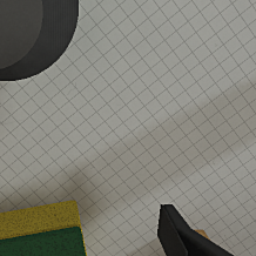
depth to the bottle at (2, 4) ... 0.082 meters.
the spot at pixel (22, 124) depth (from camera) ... 0.252 meters.
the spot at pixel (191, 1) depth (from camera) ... 0.249 meters.
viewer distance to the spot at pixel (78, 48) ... 0.242 meters.
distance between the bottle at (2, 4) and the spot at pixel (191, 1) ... 0.191 meters.
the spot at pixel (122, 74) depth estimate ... 0.256 meters.
